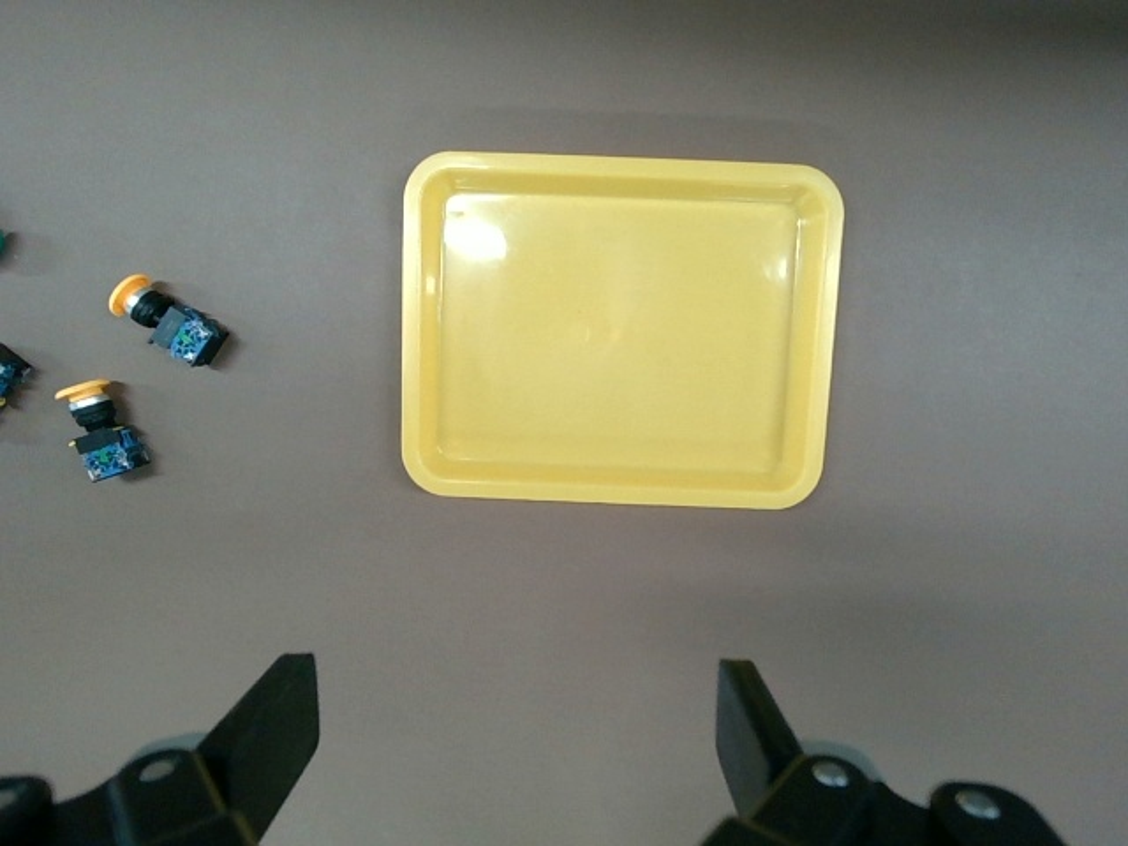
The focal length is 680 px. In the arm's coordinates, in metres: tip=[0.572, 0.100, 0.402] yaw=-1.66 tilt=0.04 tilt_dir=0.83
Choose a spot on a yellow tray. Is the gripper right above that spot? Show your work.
Yellow tray: at (619, 328)
Where the gripper would land: (564, 451)
Gap right in the picture ≈ 0.046 m
Gap up in the picture ≈ 0.101 m
Picture right, in the arm's axes = (cos(yaw), sin(yaw)) = (cos(-1.66), sin(-1.66)) = (-0.089, -0.996)
Picture up, in the arm's axes = (-sin(yaw), cos(yaw)) = (0.996, -0.089)
Move = gap right · picture right + gap up · picture up = 0.046 · (-0.089, -0.996) + 0.101 · (0.996, -0.089) = (0.097, -0.055) m
New position = tip + move = (0.572, 0.100) + (0.097, -0.055) = (0.669, 0.045) m
Distance to move = √(0.097² + (-0.055)²) = 0.112 m
Lined up (within 0.02 m)? 0.112 ≥ 0.02, so no
